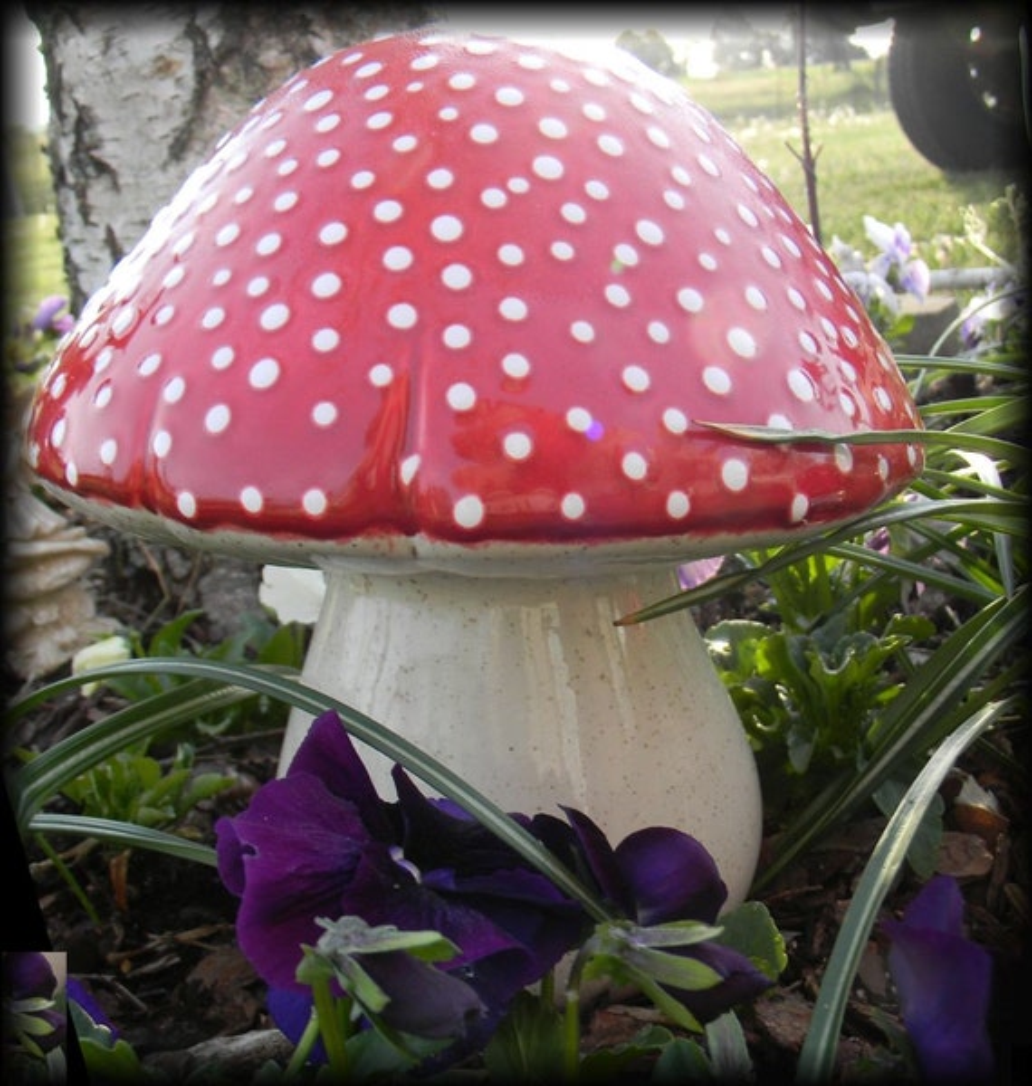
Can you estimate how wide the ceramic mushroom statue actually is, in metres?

approximately 0.186 meters

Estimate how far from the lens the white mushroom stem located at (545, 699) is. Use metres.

approximately 0.491 meters

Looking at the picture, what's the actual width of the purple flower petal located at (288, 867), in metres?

approximately 0.028 meters

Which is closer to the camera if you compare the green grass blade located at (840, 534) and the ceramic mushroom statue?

the ceramic mushroom statue

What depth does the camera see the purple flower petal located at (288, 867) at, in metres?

approximately 0.404 meters

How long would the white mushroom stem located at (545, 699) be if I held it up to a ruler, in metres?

approximately 0.117 meters

